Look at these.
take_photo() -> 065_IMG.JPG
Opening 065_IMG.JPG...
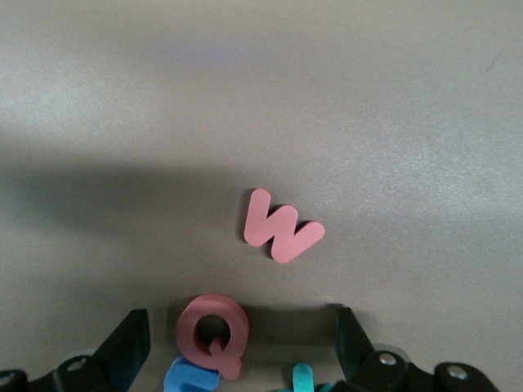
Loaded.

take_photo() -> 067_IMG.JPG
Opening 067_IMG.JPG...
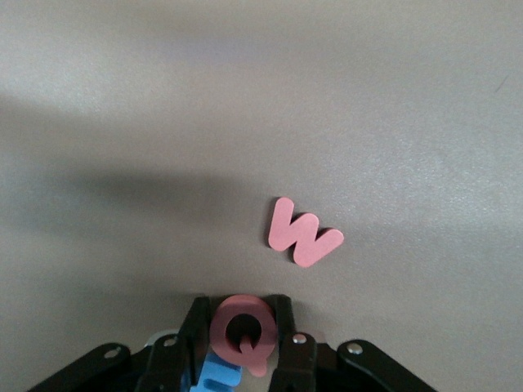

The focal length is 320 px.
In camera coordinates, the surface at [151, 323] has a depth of 16.2 cm.
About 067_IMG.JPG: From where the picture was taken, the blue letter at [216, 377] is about 15.2 cm away.
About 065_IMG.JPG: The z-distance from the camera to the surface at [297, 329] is 14.8 cm.
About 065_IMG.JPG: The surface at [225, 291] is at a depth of 14.9 cm.
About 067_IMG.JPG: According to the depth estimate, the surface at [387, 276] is 15.4 cm from the camera.
